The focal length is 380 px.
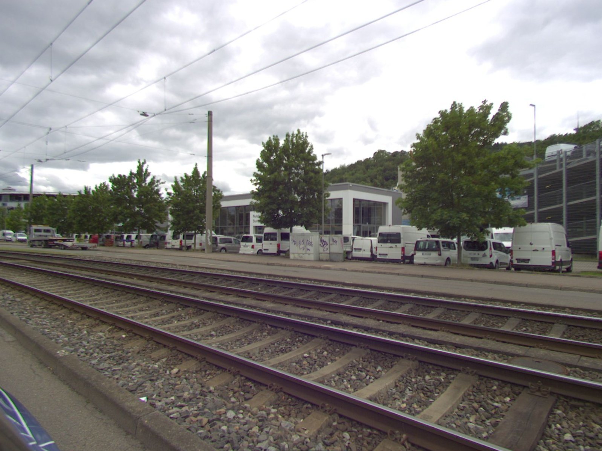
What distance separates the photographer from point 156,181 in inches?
1739

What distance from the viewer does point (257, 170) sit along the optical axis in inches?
1052

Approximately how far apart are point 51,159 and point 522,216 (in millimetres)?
25305

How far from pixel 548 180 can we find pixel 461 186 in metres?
20.6

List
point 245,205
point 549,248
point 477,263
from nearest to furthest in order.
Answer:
point 549,248 → point 477,263 → point 245,205

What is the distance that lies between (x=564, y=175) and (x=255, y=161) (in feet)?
82.8

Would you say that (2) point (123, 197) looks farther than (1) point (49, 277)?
Yes

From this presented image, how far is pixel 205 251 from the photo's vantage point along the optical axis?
103 feet

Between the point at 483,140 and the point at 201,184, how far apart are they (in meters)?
25.1

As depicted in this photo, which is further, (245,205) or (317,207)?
(245,205)

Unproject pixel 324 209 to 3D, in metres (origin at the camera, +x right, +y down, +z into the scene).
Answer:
(1.69, -1.09, 26.28)

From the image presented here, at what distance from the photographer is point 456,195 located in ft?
57.6

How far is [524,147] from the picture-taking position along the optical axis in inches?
648

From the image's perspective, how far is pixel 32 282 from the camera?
447 inches

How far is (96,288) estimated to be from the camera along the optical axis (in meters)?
10.0

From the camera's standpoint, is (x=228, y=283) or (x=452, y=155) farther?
(x=452, y=155)

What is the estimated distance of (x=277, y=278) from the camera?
1167cm

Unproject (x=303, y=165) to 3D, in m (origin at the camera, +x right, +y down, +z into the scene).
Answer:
(0.22, -3.99, 25.59)

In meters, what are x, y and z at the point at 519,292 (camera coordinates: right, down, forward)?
(5.63, 1.67, 9.47)

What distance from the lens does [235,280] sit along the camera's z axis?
1143 cm

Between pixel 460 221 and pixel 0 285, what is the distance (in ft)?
52.4

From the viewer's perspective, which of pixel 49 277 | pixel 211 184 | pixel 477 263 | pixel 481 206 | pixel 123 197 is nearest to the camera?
pixel 49 277

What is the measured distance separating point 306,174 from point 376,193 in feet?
61.9
